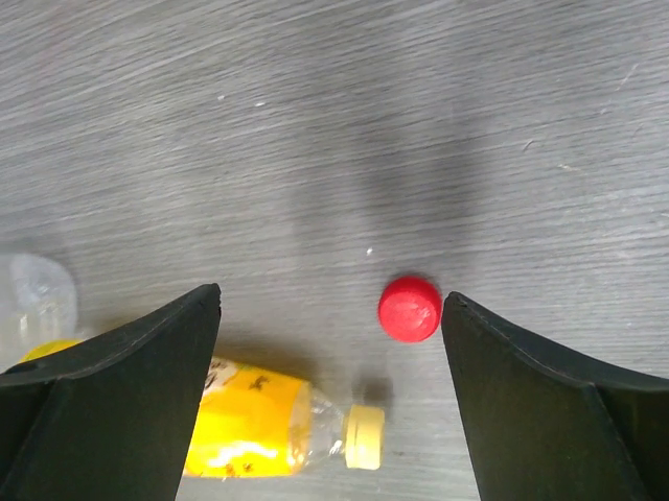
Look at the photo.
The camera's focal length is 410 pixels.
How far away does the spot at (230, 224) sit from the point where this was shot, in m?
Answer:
That's 0.227 m.
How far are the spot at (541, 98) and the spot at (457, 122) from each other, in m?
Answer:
They're about 0.034 m apart.
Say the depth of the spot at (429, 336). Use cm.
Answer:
20.0 cm.
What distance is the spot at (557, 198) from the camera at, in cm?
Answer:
Somewhere near 17.5 cm.
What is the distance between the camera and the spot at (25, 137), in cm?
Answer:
Somewhere near 25.0 cm.
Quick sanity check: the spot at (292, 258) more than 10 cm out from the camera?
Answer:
Yes.
